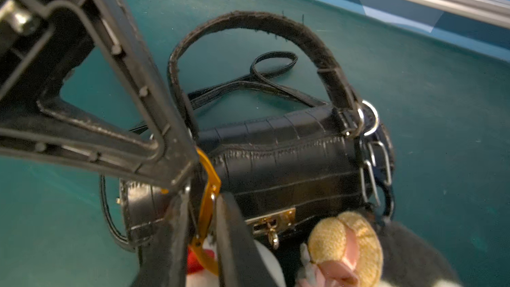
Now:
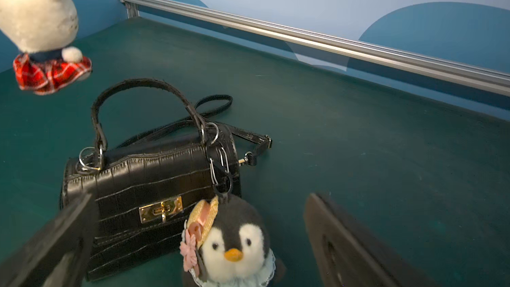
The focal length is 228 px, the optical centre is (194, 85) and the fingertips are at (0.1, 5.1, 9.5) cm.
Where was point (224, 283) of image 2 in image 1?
out of view
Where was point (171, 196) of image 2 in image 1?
[281, 207]
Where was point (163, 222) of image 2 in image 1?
[275, 246]
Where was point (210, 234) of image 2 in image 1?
out of view
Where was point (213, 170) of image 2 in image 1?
[363, 178]
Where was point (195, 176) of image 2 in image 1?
[324, 182]
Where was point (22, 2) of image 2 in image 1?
out of view
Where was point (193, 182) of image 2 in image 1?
[317, 190]
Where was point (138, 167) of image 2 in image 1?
[242, 166]
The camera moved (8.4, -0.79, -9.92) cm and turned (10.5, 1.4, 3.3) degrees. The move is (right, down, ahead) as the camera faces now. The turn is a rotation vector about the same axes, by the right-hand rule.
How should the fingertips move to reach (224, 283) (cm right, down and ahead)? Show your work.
In image 1: out of view, so can't triangulate
Depth by eye ≈ 19.3 cm
Right of the camera ≈ 2.5 cm
Down from the camera ≈ 15.6 cm
Offset = (right, down, depth) - fingertips = (2.5, 15.6, 19.3) - (0.1, 5.1, 9.5) = (2.4, 10.5, 9.8) cm
Is that point where the fingertips would close? no
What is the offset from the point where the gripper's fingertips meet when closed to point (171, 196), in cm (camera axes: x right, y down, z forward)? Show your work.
In image 1: (281, 207)
Lens distortion: small
Corrected for the turn = (281, 207) rotated by (-10.5, -1.4, -3.3) degrees = (294, 260)
Parallax in x = 294 - 171 = 123 px
Pixels from centre = 294 - 194 = 100 px
Depth = (focal length * move right - pixels from centre * move ahead) / parallax = (228 * 8.4 - 100 * (-9.92)) / 123 = (1915.2 - (-992)) / 123 = 2907.2 / 123 = 23.6 cm
Right of the camera ≈ -2.4 cm
Down from the camera ≈ 10.8 cm
Offset = (right, down, depth) - fingertips = (-2.4, 10.8, 23.6) - (0.1, 5.1, 9.5) = (-2.5, 5.7, 14.1) cm
Is that point where the fingertips would close? no
